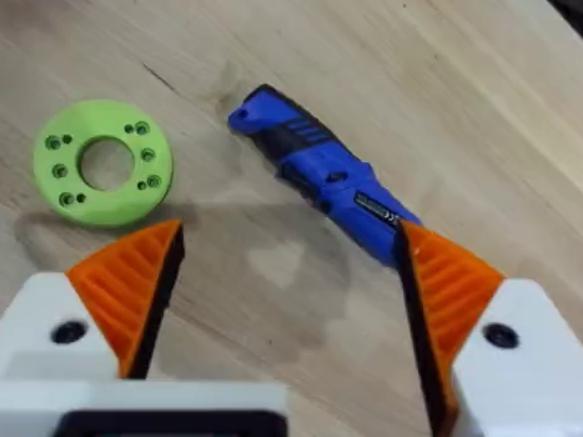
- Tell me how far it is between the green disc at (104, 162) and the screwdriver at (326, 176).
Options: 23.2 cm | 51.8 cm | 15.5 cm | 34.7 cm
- 15.5 cm
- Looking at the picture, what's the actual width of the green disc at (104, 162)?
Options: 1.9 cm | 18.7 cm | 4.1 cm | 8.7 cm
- 8.7 cm
